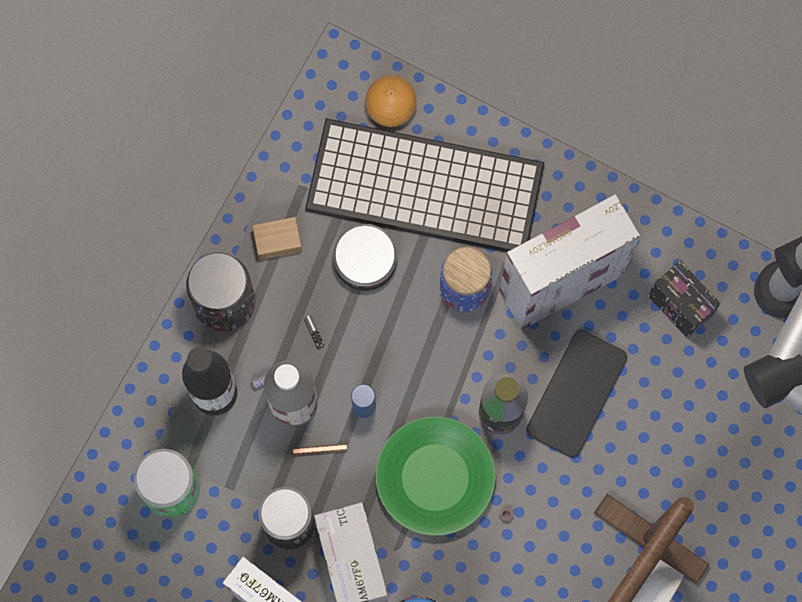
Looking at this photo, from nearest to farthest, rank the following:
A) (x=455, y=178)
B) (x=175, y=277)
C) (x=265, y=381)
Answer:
(x=265, y=381) → (x=455, y=178) → (x=175, y=277)

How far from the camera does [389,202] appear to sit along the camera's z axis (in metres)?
2.890

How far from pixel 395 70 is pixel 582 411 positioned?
0.533 metres

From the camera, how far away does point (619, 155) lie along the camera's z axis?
3903 mm

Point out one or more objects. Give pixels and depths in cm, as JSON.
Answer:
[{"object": "bottle", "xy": [290, 393], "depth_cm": 268.5}, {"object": "jar", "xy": [221, 291], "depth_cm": 275.5}]

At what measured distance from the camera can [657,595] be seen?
2498 mm

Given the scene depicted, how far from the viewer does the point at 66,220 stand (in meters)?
3.874

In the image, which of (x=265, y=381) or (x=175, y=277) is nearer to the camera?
(x=265, y=381)

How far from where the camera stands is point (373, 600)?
2.732 metres

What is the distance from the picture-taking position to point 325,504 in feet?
9.244

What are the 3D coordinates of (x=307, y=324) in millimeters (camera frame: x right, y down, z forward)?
(-124, 31, 2862)

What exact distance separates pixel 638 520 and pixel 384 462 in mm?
337

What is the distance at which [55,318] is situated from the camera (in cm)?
383.5

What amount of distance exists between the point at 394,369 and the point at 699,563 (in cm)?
47.0

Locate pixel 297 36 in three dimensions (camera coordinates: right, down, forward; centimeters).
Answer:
(-19.0, -48.3, 395.1)

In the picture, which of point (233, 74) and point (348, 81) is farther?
point (233, 74)

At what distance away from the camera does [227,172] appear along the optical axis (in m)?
3.894

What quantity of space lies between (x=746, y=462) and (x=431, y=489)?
41.3 centimetres
